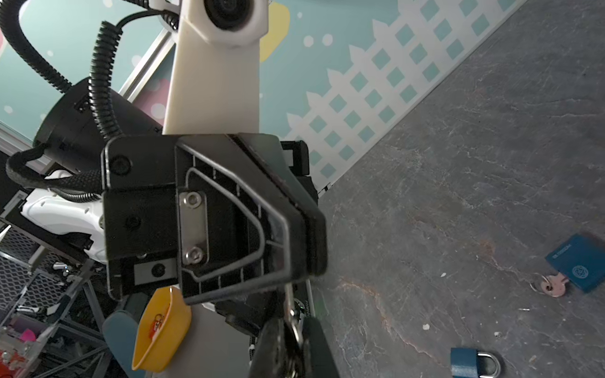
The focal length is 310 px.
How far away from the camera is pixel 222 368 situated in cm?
59.8

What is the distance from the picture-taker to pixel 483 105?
1.549 ft

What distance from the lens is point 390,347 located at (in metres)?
0.38

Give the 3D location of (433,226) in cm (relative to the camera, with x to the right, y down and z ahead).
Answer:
(17.6, 4.5, 42.7)

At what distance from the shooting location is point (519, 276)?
32.3 cm

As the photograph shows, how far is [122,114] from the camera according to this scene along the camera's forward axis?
7.49 inches

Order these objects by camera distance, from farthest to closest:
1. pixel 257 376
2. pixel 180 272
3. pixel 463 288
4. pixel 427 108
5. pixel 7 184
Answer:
1. pixel 7 184
2. pixel 427 108
3. pixel 463 288
4. pixel 180 272
5. pixel 257 376

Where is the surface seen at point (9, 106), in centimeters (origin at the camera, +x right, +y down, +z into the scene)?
(-57.8, -15.3, 58.0)

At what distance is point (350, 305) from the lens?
46.0 cm

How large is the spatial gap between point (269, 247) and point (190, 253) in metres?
0.06

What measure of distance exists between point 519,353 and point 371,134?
1.600 feet

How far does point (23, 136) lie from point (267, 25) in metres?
0.73

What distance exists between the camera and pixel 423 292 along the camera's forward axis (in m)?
0.39

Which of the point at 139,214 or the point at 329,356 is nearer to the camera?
the point at 329,356

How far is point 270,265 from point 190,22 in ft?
0.33

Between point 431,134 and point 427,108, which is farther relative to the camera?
point 427,108

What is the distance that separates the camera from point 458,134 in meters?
0.48

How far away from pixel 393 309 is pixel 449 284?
7.7 centimetres

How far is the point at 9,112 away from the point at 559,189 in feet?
2.96

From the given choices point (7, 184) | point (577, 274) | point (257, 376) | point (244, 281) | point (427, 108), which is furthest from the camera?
point (7, 184)

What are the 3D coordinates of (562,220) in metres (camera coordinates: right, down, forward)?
(0.261, 0.029, 0.320)

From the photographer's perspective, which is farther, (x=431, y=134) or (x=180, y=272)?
(x=431, y=134)

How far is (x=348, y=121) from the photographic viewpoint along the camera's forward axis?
0.68 metres
